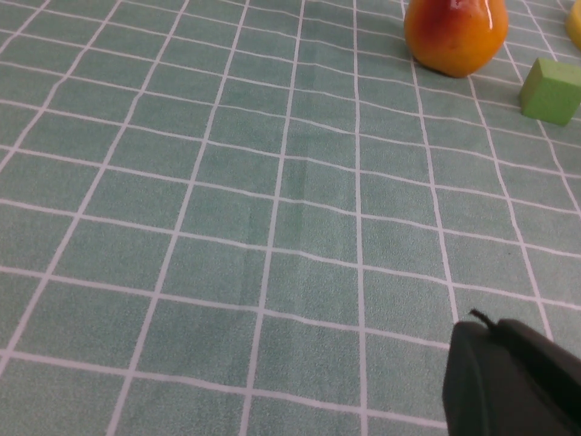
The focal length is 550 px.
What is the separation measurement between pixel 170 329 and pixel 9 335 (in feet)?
0.201

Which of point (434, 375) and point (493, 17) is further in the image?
point (493, 17)

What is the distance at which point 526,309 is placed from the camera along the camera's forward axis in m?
0.278

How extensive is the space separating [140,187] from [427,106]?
22.1 centimetres

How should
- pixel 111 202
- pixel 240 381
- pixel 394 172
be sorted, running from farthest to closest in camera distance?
pixel 394 172, pixel 111 202, pixel 240 381

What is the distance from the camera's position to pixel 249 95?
1.189 ft

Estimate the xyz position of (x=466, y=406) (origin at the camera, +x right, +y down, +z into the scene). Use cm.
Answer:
(3.2, 3.4, 9.9)

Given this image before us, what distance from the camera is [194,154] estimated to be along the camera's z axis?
309mm

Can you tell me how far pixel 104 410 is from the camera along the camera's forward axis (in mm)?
200

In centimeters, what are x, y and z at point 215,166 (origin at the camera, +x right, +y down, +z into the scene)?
(-4.2, -2.9, 30.5)

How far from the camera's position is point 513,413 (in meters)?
0.081

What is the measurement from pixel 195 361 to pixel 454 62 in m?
0.309

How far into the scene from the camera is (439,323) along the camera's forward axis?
26.0 centimetres

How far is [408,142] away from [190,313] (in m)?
0.199

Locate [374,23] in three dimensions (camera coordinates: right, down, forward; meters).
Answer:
(0.072, -0.169, 0.479)

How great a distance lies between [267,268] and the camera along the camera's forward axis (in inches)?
10.28

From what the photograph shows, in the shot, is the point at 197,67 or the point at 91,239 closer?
the point at 91,239

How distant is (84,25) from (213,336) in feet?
0.879

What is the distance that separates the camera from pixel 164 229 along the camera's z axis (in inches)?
10.42

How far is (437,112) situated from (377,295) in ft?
0.605

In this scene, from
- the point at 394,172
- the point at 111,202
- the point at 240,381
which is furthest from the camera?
the point at 394,172

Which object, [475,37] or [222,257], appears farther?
[475,37]

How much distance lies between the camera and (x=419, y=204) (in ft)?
1.048
